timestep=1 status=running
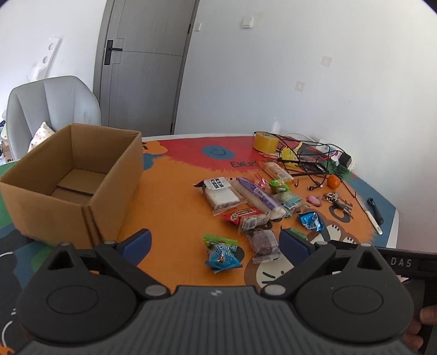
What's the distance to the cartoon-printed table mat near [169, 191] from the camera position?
14.8 in
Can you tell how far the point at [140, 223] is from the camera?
11.5 in
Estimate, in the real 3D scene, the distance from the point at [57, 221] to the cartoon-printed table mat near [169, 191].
8.9 in
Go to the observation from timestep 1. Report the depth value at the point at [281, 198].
15.8 in
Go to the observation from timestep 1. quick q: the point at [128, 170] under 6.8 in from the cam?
no
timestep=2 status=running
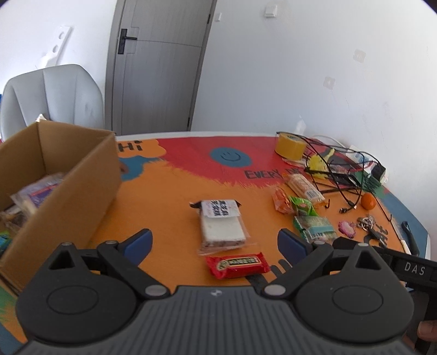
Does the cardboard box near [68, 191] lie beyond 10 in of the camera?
no
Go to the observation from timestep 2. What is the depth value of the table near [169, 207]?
11.2 in
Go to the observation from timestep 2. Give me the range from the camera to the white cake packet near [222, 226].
9.6 in
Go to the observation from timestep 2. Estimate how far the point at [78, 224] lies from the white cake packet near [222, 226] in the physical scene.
6.4 in
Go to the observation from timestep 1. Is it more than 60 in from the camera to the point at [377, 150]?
no
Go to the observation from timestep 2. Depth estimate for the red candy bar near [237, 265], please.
8.1 in
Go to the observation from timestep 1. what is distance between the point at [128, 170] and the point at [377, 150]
34.7 in
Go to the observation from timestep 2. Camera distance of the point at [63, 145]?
9.1 in
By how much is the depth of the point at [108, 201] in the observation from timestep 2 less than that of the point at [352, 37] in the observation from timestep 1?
13.9 in
